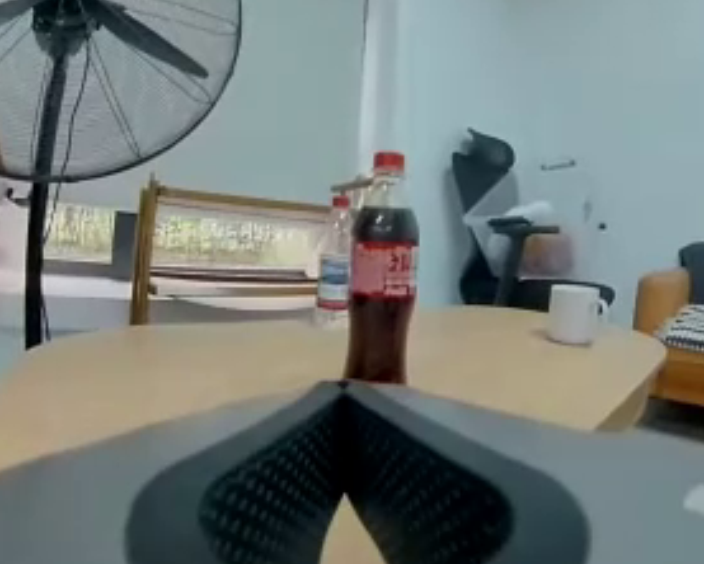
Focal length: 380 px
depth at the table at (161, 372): 1.3 feet
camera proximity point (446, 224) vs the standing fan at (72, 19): the standing fan at (72, 19)
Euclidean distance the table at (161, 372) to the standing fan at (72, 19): 2.2 feet
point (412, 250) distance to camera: 1.1 feet
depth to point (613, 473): 0.2 feet
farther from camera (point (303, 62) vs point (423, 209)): point (423, 209)
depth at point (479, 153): 5.5 feet
